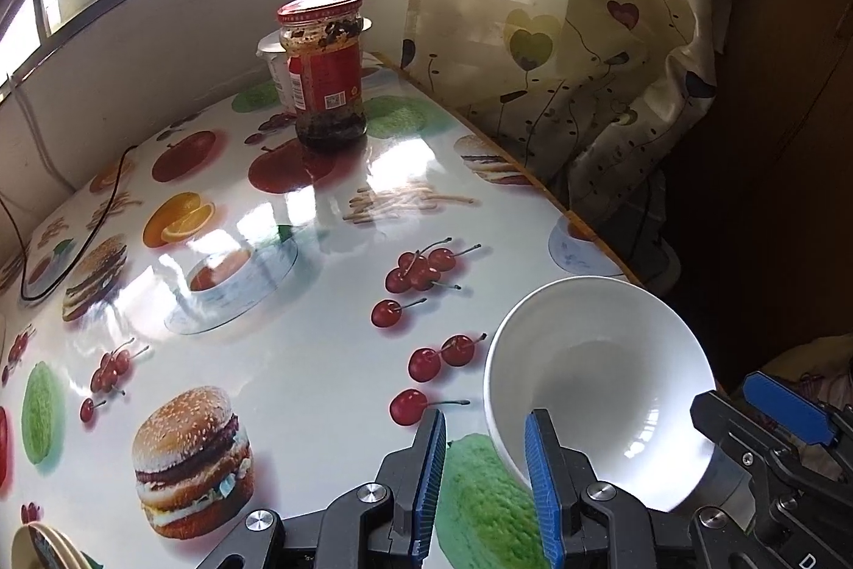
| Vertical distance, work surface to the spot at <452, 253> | 0.0 centimetres. |
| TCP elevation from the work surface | 6.1 centimetres. |
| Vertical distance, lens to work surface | 19.1 centimetres. |
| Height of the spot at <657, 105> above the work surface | 1.8 centimetres. |
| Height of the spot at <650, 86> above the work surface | 2.9 centimetres. |
